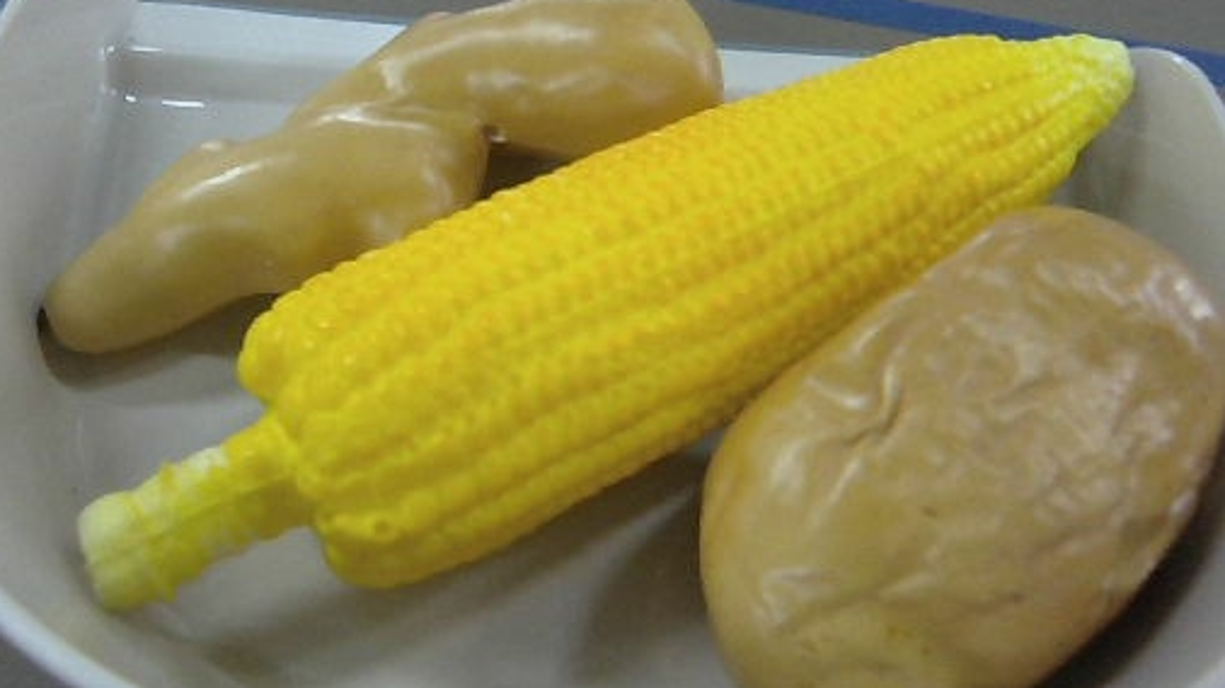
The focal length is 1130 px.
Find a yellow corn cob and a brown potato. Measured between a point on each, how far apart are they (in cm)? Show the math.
Yellow corn cob: pixel (473, 376), depth ≈ 16.2 cm
Brown potato: pixel (952, 492), depth ≈ 14.9 cm
Difference across the image ≈ 6.5 cm
Depth difference = 16.2 − 14.9 = 1.3 cm
Distance = √(difference across the image² + depth difference²) = √(6.5² + 1.3²) = 6.6 cm
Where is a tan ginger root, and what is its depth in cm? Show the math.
Position in the image: (570, 69)
Edges: (51, 287), (690, 8)
Span in pixels = √((690 − 51)² + (287 − 8)²) = 697 px
Physical span ≈ 13.1 cm
Distance from the camera = focal length × physical span / span in pixels = 1130 × 13.1 / 697 = 21.2 cm
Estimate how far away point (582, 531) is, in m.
0.196
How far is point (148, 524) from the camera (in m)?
0.166
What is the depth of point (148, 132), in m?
0.240
